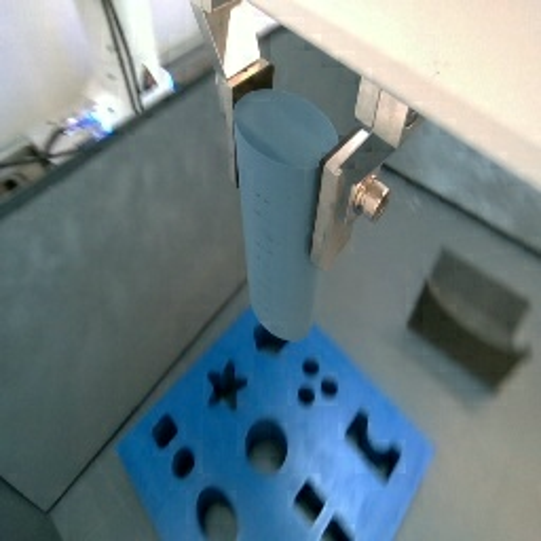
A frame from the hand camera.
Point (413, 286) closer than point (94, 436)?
nope

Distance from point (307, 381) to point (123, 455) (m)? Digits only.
0.197

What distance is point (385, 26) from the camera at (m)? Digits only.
0.072

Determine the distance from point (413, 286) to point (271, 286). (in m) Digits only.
0.397

